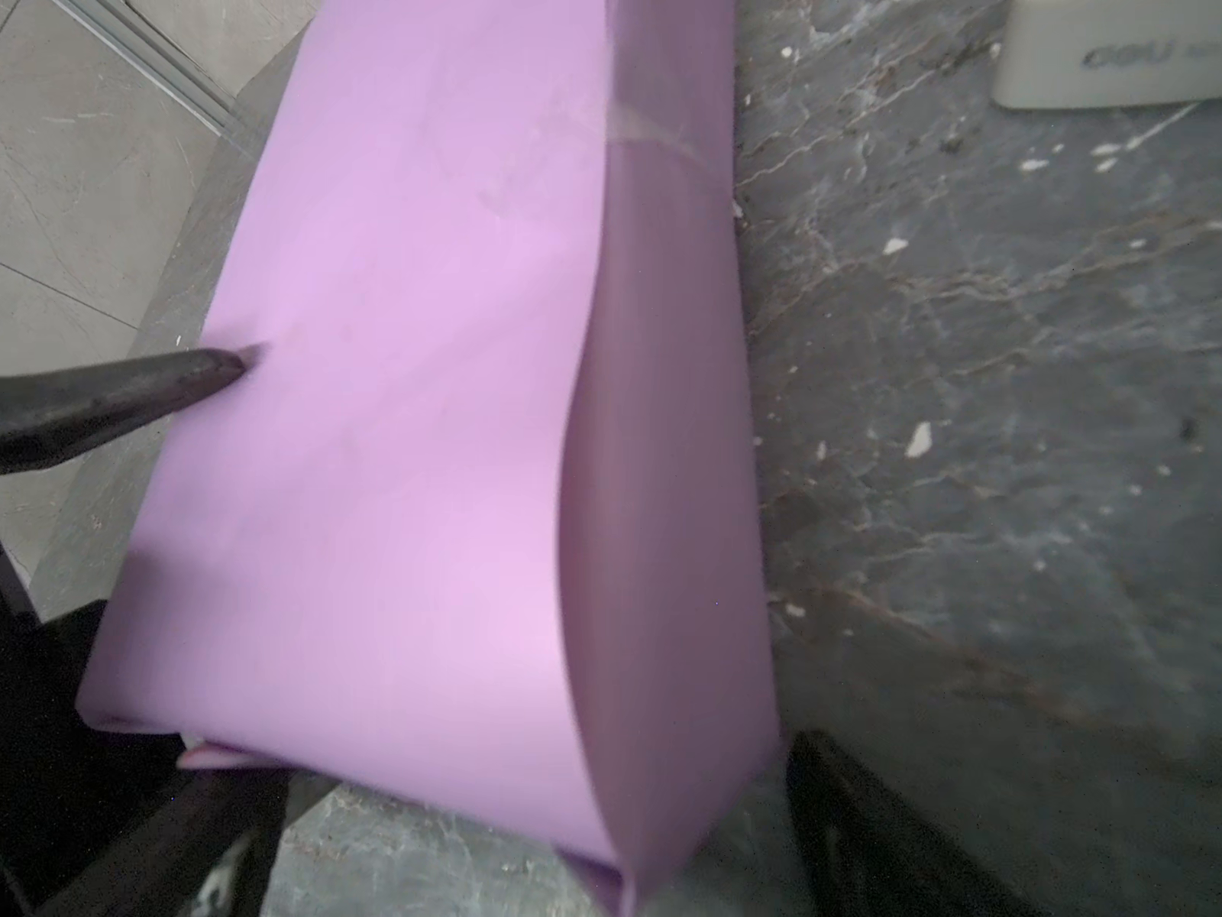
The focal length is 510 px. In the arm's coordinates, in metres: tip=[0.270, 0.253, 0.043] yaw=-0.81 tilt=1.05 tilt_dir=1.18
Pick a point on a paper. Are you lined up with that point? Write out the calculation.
Paper: at (438, 597)
Spot straight below the gripper: (620, 745)
Offset right in the image ≈ 0.014 m, ignoring height (the point only appears left of the landing spot because of the viewpoint)
Offset up in the image ≈ 0.017 m
Image right, in the arm's axes = (cos(yaw), sin(yaw)) = (cos(-0.81), sin(-0.81)) = (0.689, -0.724)
Image up, in the arm's axes = (-sin(yaw), cos(yaw)) = (0.724, 0.689)
Move = offset right * image right + offset up * image up = 0.014 * (0.689, -0.724) + 0.017 * (0.724, 0.689) = (0.022, 0.002) m
Goal = tip + move = (0.270, 0.253) + (0.022, 0.002) = (0.292, 0.255) m
Distance to move = sqrt(0.022^2 + 0.002^2) = 0.022 m
Lined up (within 0.02 m)? 0.022 >= 0.02, so no
